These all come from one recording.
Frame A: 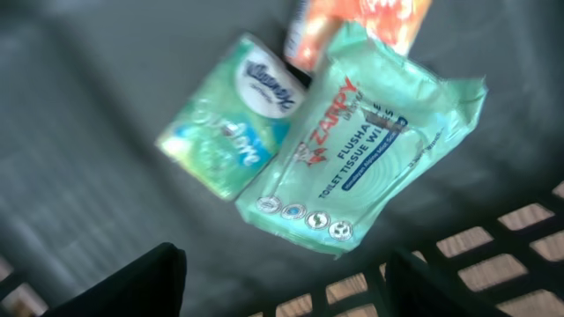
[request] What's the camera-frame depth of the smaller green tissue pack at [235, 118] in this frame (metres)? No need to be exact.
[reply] Maybe 0.14 m.
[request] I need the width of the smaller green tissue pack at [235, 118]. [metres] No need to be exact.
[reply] Around 0.05 m, I'd say.
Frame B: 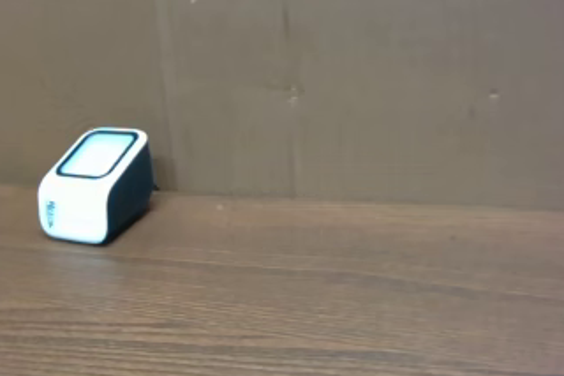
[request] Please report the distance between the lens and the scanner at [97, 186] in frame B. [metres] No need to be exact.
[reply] The scanner at [97, 186] in frame B sits about 0.58 m away.
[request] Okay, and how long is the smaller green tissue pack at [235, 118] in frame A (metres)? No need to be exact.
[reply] 0.08 m or so.
